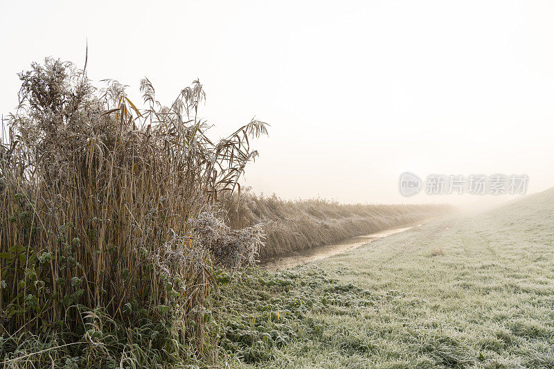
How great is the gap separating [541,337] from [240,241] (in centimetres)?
402

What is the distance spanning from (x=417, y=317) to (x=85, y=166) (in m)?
4.63

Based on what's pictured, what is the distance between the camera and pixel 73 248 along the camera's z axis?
103 inches

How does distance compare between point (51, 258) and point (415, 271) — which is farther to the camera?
point (415, 271)

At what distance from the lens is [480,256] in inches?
349

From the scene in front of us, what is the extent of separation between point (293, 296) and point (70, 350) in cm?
348

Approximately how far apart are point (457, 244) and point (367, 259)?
4594 mm

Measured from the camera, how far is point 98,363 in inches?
92.6

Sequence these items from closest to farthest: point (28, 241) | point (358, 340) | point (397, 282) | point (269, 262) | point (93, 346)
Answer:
point (93, 346) < point (28, 241) < point (358, 340) < point (397, 282) < point (269, 262)

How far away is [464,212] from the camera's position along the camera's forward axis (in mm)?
46906

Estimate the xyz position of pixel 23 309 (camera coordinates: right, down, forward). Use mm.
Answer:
(-1950, 963, 2332)

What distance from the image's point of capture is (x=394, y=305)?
195 inches

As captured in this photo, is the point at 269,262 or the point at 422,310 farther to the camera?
the point at 269,262

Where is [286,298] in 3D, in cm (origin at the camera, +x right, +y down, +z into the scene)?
(16, 196, 524)

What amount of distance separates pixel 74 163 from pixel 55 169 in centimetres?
17

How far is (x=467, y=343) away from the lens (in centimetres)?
361

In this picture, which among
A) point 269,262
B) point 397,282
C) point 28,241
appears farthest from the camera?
point 269,262

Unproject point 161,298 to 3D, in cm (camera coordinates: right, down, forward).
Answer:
(-105, 103, 276)

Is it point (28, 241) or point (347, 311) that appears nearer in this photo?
point (28, 241)

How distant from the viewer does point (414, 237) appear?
45.5 feet

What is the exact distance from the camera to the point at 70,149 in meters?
2.69

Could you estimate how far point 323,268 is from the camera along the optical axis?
7441 mm

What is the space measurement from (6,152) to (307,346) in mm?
3665
